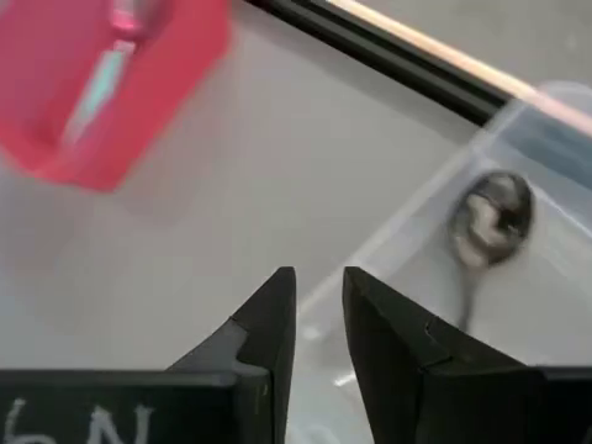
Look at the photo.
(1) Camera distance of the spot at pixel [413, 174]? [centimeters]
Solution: 26.5 centimeters
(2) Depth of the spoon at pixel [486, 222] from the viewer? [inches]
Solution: 9.1 inches
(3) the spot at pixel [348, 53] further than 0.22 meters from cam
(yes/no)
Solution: yes
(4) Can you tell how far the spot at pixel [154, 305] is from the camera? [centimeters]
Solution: 27.6 centimeters
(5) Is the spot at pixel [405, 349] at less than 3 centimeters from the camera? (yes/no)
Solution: no
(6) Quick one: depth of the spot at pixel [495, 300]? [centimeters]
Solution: 23.6 centimeters
